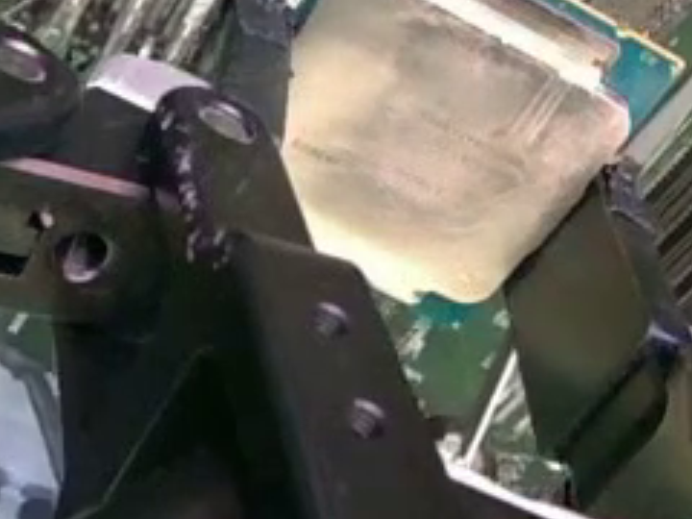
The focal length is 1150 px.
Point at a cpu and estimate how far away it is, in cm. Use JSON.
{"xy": [454, 125], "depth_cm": 14.2}
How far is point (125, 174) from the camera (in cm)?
10.9
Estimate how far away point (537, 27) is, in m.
0.137
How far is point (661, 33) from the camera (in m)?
0.209
